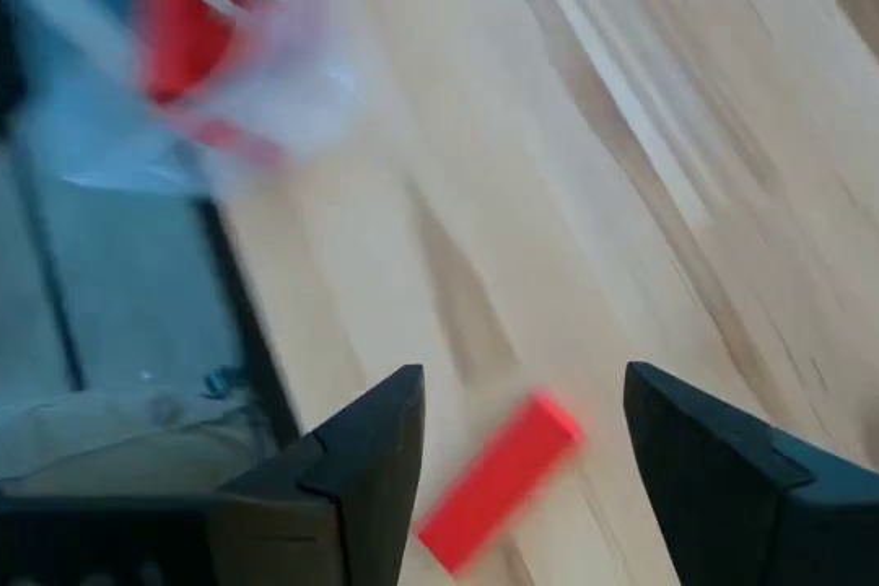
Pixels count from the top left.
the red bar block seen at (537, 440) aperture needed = 26 mm
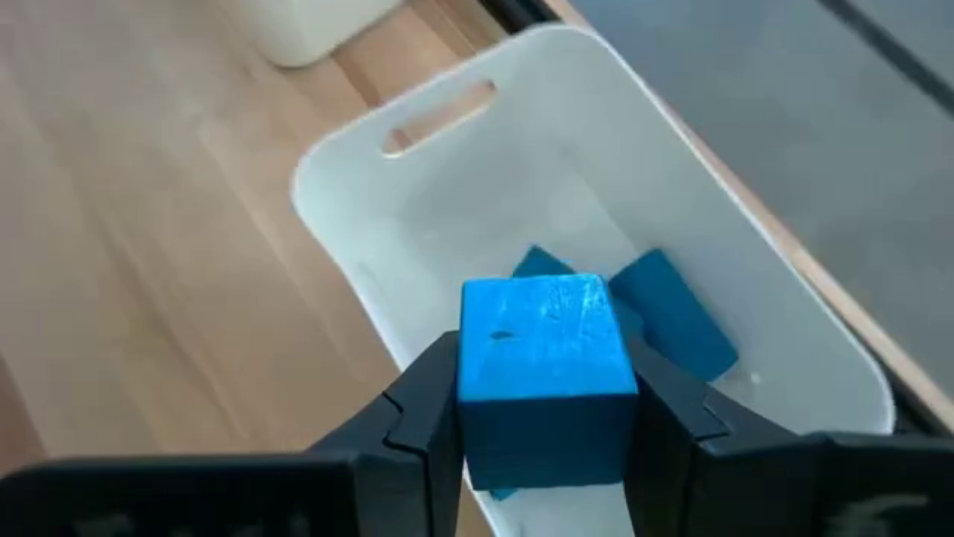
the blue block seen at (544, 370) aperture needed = 30 mm
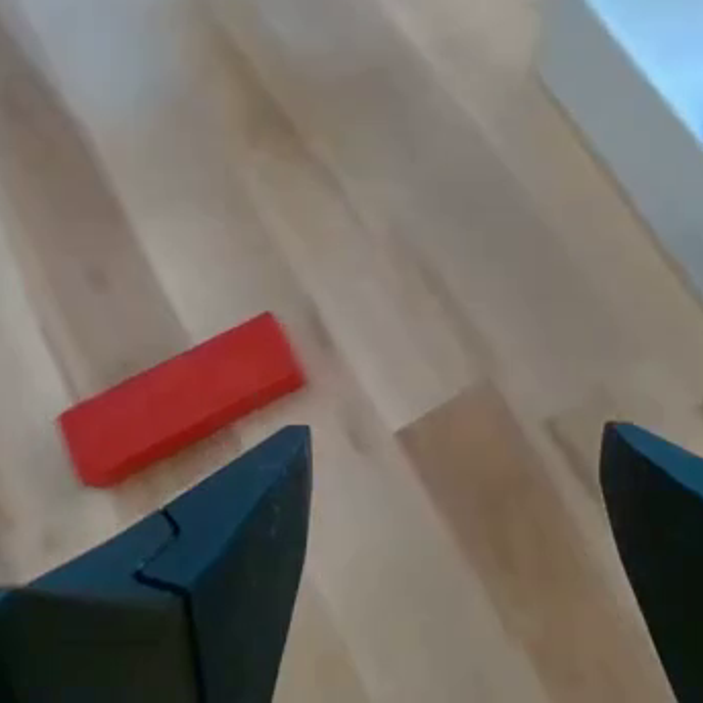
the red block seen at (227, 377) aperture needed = 27 mm
